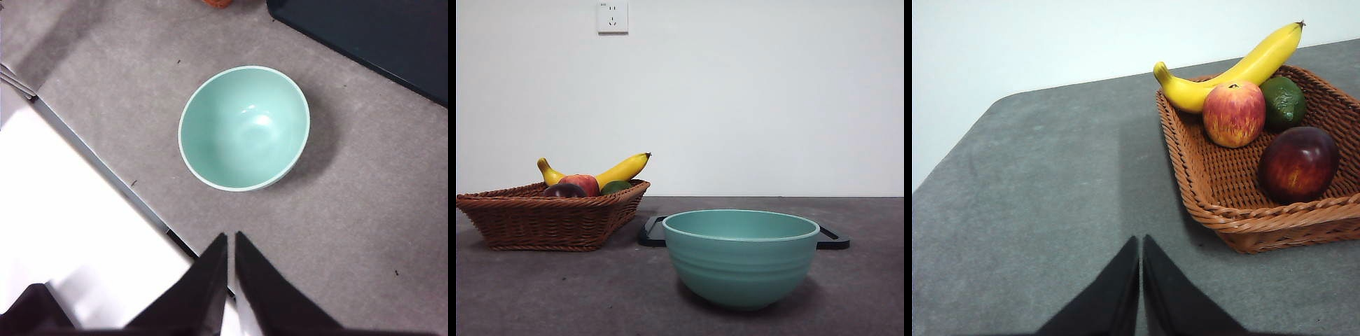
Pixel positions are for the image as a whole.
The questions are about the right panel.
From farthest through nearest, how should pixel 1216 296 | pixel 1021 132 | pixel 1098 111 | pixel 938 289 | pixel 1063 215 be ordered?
pixel 1098 111, pixel 1021 132, pixel 1063 215, pixel 938 289, pixel 1216 296

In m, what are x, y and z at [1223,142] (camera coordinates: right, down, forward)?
(0.096, -0.030, 0.369)

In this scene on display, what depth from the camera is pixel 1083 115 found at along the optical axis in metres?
0.551

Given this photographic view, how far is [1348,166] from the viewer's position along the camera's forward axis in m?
0.308

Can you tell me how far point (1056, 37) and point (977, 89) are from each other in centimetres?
21.2

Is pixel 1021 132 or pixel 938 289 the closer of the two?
pixel 938 289

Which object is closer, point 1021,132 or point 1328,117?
point 1328,117

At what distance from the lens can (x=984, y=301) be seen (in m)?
0.256

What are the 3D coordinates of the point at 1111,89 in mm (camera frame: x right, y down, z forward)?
(-62, -163, 654)

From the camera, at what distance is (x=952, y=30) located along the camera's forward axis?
2.050 feet

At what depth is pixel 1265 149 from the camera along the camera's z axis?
0.944 ft

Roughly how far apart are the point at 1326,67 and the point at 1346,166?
361 mm

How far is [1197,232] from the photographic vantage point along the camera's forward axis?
0.285m

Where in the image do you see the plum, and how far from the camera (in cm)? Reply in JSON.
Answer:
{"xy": [1298, 164], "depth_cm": 25.6}

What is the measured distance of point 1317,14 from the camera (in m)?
0.671

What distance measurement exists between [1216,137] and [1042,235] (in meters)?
0.219

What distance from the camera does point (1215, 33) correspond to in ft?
2.216

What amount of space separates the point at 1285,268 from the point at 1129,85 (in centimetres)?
50.2
